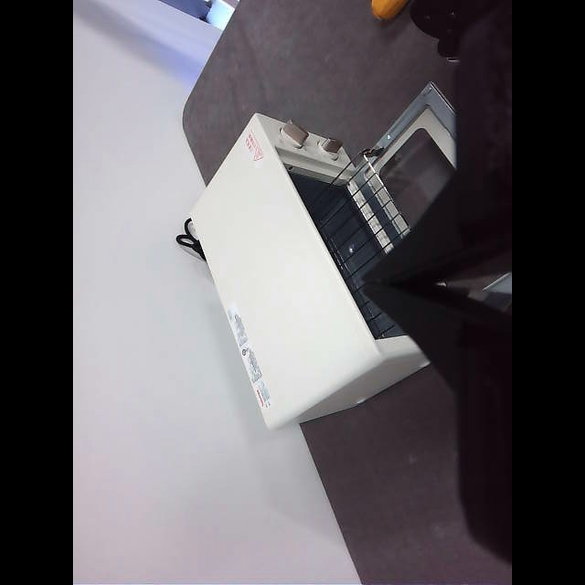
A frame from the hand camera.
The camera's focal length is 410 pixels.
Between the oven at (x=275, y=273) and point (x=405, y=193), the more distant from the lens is point (x=405, y=193).
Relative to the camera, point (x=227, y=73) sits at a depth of 94.6 cm.
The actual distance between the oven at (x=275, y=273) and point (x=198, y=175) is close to 61.5 cm.
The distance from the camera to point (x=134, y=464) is 58.2 cm.
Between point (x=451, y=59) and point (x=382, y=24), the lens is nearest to point (x=451, y=59).
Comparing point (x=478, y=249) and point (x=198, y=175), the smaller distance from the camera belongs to point (x=478, y=249).
